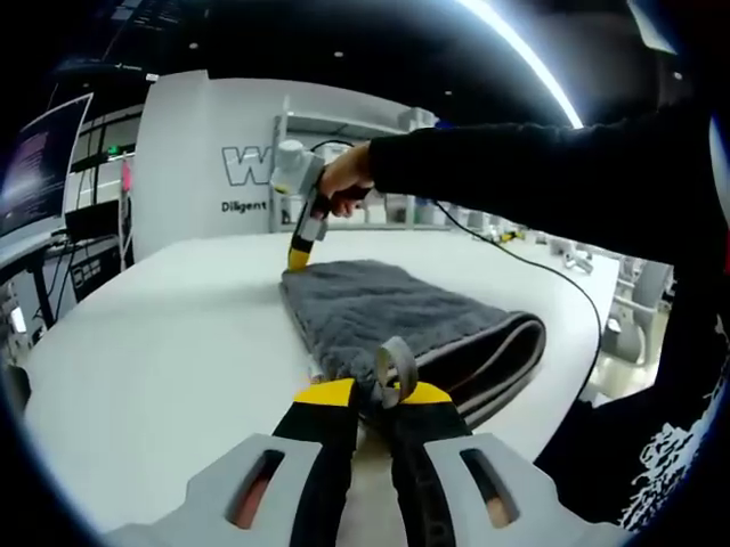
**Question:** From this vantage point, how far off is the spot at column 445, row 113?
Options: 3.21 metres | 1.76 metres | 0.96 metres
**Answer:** 3.21 metres

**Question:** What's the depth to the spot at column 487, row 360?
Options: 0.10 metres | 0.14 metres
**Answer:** 0.14 metres

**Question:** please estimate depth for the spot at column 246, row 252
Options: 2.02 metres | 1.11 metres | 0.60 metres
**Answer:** 0.60 metres

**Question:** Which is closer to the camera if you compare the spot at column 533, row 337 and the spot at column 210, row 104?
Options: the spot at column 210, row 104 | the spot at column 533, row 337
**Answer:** the spot at column 533, row 337

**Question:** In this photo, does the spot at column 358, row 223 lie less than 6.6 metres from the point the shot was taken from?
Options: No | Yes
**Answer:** Yes

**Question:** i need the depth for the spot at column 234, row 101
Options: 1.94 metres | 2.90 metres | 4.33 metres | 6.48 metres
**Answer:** 1.94 metres

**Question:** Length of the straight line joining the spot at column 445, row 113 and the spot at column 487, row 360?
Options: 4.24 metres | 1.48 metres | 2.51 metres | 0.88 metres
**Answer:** 4.24 metres

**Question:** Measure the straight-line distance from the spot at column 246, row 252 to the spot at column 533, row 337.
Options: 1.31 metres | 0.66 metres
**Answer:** 0.66 metres

